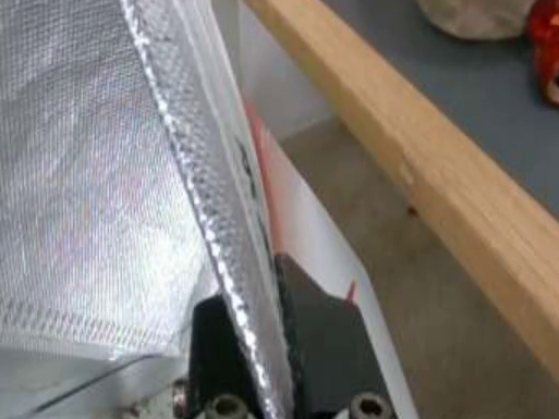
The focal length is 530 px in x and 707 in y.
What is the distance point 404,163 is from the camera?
0.30 meters

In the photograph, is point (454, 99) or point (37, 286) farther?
point (454, 99)

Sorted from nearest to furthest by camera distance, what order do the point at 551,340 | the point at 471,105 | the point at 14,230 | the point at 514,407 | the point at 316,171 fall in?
the point at 14,230 → the point at 551,340 → the point at 471,105 → the point at 514,407 → the point at 316,171

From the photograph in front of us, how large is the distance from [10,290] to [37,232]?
1.7 centimetres

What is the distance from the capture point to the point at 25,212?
0.16m

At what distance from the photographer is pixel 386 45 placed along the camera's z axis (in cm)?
37.9

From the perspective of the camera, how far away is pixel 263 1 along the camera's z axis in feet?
1.51

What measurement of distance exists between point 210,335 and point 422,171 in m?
0.20

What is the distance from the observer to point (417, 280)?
122.8cm

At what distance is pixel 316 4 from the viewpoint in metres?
0.43

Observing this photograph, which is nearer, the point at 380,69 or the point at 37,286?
the point at 37,286

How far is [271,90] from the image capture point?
1.52 m

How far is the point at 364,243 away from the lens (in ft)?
4.31

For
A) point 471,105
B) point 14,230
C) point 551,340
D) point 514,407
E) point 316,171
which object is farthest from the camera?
point 316,171

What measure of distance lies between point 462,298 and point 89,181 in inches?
44.44

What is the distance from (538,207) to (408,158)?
0.07m

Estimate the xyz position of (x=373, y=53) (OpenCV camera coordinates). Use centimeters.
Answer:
(6.2, -7.9, 37.4)

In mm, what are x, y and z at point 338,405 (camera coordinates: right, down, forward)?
(11, 28, 102)

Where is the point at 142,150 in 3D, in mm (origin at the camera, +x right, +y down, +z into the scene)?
(-44, -14, 169)

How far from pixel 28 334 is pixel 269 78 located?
1371 mm

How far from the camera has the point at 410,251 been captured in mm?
1287

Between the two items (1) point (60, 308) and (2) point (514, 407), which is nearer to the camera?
(1) point (60, 308)

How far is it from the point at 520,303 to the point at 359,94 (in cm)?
14.7
